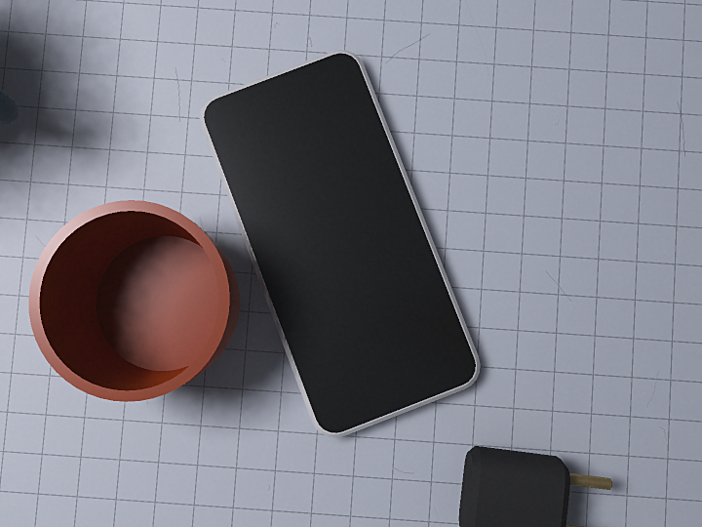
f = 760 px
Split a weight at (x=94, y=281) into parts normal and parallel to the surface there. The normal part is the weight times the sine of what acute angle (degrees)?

7°

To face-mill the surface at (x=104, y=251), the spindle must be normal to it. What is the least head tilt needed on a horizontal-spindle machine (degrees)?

6°

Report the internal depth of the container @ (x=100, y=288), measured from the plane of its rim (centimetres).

4.6 cm

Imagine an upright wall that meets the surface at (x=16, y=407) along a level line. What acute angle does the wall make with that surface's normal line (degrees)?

0°

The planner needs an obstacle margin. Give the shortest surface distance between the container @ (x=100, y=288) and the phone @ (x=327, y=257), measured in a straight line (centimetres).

0.8 cm

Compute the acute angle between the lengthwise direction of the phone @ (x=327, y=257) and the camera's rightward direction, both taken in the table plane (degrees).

69°

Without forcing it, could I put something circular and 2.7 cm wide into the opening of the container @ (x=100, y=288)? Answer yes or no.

yes

